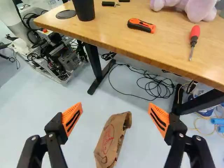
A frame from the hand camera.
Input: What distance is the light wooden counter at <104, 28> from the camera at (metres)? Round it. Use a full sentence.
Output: The light wooden counter at <104, 28> is at a depth of 0.30 m.
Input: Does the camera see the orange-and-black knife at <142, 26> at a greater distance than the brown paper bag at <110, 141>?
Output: no
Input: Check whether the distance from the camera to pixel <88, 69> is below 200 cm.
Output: yes
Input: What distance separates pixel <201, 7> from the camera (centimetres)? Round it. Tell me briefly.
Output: Pixel <201, 7> sits 28 cm from the camera.
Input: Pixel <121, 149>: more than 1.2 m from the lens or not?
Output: no
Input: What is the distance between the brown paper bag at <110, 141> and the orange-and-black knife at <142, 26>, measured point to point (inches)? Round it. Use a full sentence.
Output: The real-world distance between the brown paper bag at <110, 141> and the orange-and-black knife at <142, 26> is approximately 24 in.
